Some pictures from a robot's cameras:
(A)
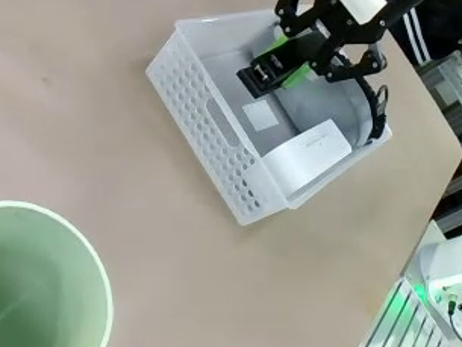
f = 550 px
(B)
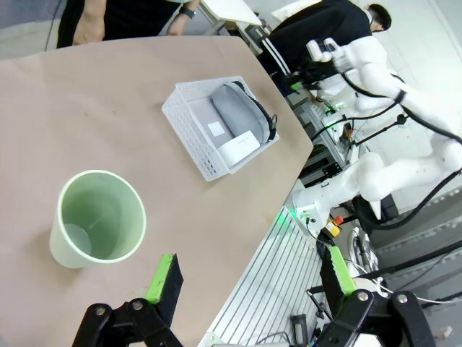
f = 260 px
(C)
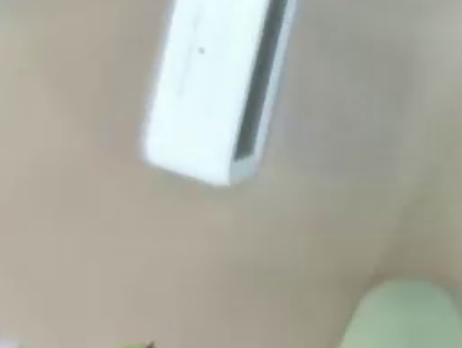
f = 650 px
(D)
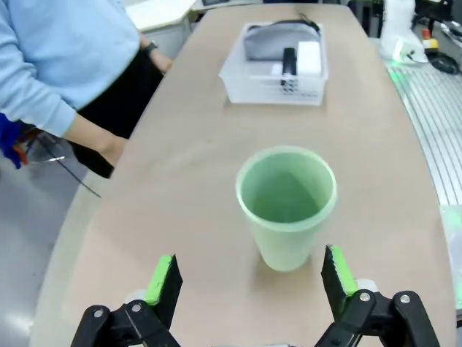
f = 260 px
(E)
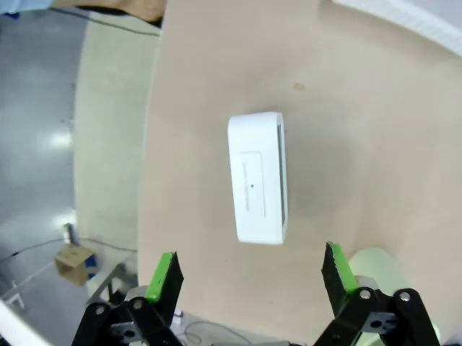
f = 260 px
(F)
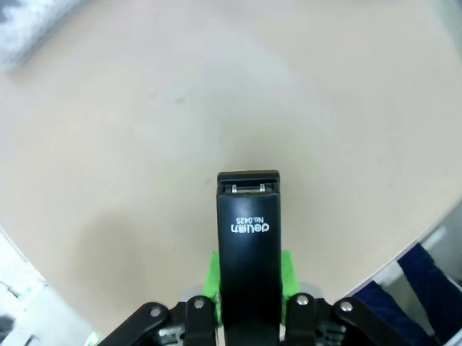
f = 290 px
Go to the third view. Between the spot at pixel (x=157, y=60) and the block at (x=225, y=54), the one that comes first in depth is the block at (x=225, y=54).
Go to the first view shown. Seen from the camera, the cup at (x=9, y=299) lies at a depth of 31.3 centimeters.
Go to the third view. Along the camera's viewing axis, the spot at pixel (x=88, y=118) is 42.6 centimeters out.
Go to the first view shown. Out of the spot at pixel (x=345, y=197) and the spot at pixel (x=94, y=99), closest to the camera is the spot at pixel (x=94, y=99).
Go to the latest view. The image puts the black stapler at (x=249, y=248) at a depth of 12.3 centimeters.
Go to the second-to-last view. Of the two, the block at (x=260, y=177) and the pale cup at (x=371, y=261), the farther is the pale cup.
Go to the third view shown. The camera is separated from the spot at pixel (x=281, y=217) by 40.0 centimeters.
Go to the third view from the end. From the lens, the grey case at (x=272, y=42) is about 60.2 centimeters away.
